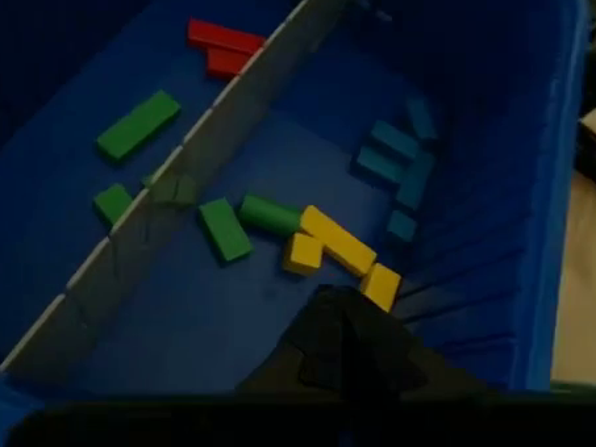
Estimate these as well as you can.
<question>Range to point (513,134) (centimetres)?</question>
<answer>About 37.8 cm</answer>
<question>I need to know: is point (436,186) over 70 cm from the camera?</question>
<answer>Nope</answer>
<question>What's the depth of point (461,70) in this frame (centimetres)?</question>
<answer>About 50.7 cm</answer>
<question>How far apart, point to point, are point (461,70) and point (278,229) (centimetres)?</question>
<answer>About 29.8 cm</answer>
